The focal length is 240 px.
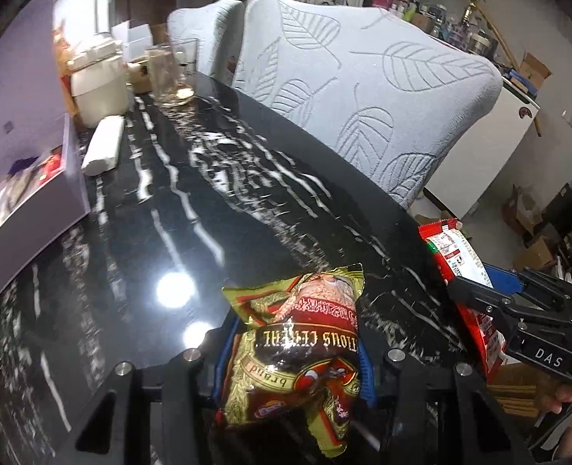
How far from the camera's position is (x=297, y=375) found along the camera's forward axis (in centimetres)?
6.8

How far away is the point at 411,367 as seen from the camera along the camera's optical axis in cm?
6.5

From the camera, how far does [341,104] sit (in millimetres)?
303

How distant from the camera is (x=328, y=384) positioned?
2.90 inches

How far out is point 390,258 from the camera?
0.618 feet

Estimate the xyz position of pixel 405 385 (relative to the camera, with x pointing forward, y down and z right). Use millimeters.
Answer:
(57, 48, 38)

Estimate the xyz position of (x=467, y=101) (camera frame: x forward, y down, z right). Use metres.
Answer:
(0.172, -0.145, 0.192)

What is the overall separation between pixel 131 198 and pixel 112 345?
138 mm

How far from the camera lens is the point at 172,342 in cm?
12.8

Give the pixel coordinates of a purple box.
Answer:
(27, 194)

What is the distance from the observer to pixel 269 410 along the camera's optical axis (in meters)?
0.06

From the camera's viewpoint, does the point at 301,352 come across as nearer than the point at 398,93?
Yes

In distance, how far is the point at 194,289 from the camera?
153 mm

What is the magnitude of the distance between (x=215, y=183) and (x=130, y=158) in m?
0.13

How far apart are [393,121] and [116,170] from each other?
0.34 metres

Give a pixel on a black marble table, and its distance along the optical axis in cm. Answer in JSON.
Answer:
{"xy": [144, 233], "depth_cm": 17.4}

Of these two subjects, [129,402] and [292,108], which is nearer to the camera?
[129,402]

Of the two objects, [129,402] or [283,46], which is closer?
[129,402]

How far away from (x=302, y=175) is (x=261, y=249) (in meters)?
0.10

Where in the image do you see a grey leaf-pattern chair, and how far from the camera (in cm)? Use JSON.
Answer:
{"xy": [371, 100], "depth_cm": 27.1}
